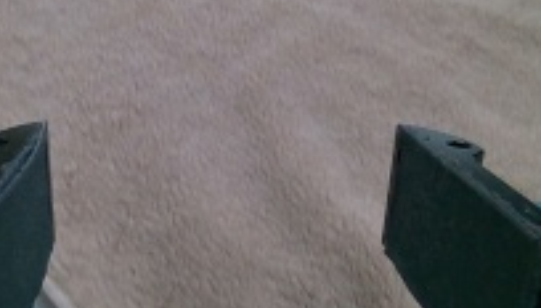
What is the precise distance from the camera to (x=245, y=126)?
0.728 ft

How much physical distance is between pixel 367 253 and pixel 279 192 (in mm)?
37

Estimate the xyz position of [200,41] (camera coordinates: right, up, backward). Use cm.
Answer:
(-2.9, 4.6, -23.4)

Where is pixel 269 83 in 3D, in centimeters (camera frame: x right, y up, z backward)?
(-0.1, 2.8, -23.2)

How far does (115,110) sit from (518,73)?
17.6 cm

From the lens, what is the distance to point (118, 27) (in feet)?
0.758

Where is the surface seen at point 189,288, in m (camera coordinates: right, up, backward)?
(-0.028, -0.045, -0.192)

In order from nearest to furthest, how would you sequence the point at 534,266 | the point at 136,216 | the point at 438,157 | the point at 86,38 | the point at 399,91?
the point at 534,266 → the point at 438,157 → the point at 136,216 → the point at 86,38 → the point at 399,91

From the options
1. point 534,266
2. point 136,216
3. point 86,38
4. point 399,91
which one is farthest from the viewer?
point 399,91

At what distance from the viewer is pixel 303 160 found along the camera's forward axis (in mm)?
223

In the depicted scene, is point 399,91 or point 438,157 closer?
point 438,157

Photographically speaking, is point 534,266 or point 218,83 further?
point 218,83

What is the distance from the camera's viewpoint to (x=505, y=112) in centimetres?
26.0

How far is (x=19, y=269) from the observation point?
79mm

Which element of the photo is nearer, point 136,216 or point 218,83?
point 136,216

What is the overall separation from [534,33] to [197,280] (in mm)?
195

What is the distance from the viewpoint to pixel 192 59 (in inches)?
9.01

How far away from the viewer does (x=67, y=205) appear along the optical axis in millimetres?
194

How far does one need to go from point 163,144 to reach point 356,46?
0.096 meters

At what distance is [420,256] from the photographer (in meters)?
0.100

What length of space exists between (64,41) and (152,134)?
0.056m

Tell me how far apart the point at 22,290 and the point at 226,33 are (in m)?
0.175

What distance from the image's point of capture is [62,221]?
0.626 feet
